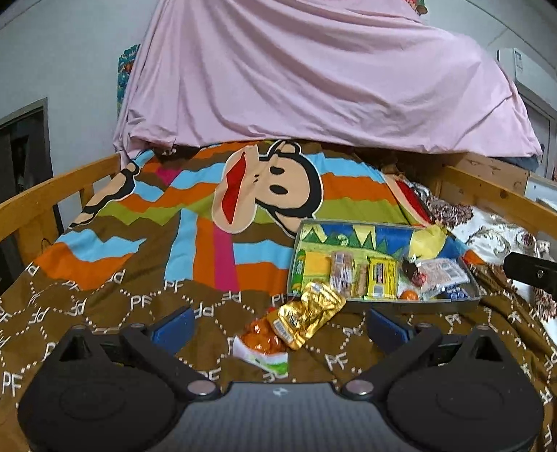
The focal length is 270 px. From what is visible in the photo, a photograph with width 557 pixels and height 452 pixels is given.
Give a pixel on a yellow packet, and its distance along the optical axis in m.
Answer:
[381,277], 0.444 m

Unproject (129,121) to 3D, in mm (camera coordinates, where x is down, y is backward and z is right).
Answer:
(-363, -768, -505)

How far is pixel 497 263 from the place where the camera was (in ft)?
1.506

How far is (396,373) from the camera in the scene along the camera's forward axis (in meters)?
0.061

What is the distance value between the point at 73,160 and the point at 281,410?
1496 mm

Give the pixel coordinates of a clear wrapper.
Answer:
[438, 274]

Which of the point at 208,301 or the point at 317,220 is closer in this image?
the point at 208,301

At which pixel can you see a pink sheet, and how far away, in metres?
(314, 83), 0.807 metres

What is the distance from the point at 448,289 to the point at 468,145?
604 millimetres

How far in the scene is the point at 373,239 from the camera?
60.5 cm

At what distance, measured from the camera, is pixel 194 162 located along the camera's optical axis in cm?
77.3

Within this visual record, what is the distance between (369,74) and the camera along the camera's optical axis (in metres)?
0.749

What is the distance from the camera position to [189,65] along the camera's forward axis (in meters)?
0.863

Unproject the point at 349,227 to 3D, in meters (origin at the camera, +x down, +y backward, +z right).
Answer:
(0.002, -0.628, 0.168)

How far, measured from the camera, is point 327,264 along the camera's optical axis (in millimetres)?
537

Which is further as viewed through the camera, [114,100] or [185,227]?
[114,100]

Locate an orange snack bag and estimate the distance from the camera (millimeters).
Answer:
(262, 340), 334 millimeters

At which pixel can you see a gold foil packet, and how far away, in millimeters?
(307, 319), 366 millimeters

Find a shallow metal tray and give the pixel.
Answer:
(384, 307)

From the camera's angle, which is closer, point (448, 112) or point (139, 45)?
point (448, 112)

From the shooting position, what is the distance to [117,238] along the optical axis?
17.58 inches

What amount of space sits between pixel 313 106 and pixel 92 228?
2.401 feet

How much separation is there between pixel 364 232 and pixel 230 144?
49.2 cm
